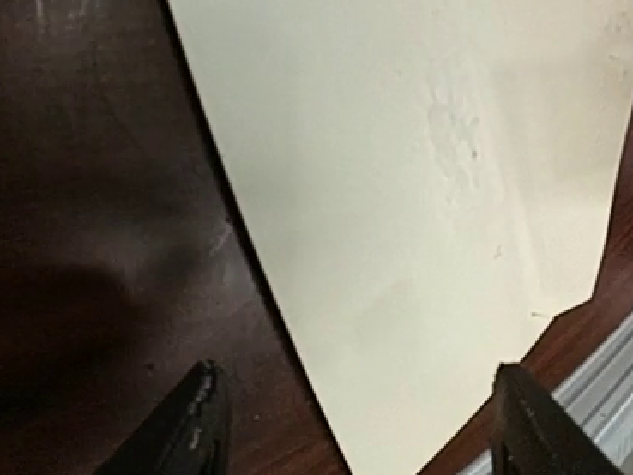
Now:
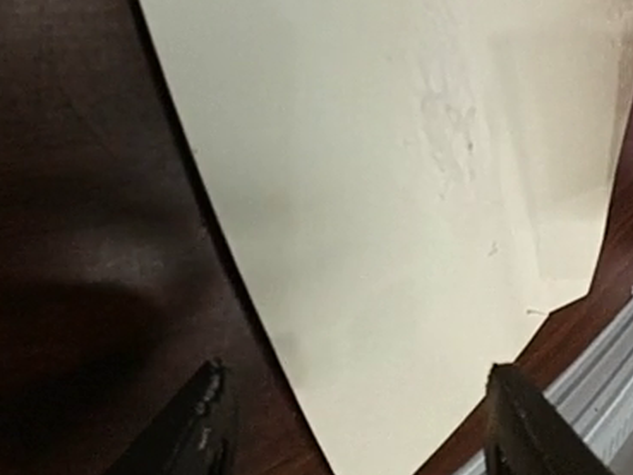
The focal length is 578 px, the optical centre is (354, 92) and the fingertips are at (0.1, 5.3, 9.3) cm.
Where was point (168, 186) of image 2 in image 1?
[198, 186]
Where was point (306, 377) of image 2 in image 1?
[321, 368]
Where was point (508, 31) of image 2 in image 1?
[509, 47]
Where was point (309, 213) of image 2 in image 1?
[322, 214]
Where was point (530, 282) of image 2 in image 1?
[534, 285]
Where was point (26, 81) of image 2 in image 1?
[72, 91]
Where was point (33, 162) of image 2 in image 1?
[77, 163]
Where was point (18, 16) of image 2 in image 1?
[65, 33]
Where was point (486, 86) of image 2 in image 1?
[488, 98]
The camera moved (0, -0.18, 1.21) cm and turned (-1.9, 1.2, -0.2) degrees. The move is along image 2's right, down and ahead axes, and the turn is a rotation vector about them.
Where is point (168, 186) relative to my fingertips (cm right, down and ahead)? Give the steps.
In image 1: (198, 186)
Lens distortion: small
Without the rotation = (198, 186) rotated by (1.9, -1.2, 0.2) degrees = (185, 166)
Shift in y = 166 - 186 = -20 px
Pixels from centre = 166 - 92 = 74 px
Depth = (focal length · move down - pixels from centre · move ahead) / shift = (578 · (-0.18) - 74 · 1.21) / (-20) = (-104.04 - 89.54) / (-20) = -193.58 / (-20) = 9.7 cm
Right of the camera ≈ -3.3 cm
Down from the camera ≈ 1.6 cm
From the fingertips = (right, down, depth) - fingertips = (-3.3, 1.6, 9.7) - (0.1, 5.3, 9.3) = (-3.4, -3.7, 0.4) cm
Between the fingers? no
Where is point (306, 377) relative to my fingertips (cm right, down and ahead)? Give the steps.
In image 1: (321, 368)
Lens distortion: large, but it has little effect on this depth
Without the rotation = (321, 368) rotated by (1.9, -1.2, 0.2) degrees = (309, 345)
Shift in y = 345 - 377 = -32 px
Pixels from centre = 345 - 92 = 253 px
Depth = (focal length · move down - pixels from centre · move ahead) / shift = (578 · (-0.18) - 253 · 1.21) / (-32) = (-104.04 - 306.13) / (-32) = -410.17 / (-32) = 12.8 cm
Right of the camera ≈ -1.2 cm
Down from the camera ≈ 6.9 cm
From the fingertips = (right, down, depth) - fingertips = (-1.2, 6.9, 12.8) - (0.1, 5.3, 9.3) = (-1.3, 1.6, 3.5) cm
Between the fingers? no
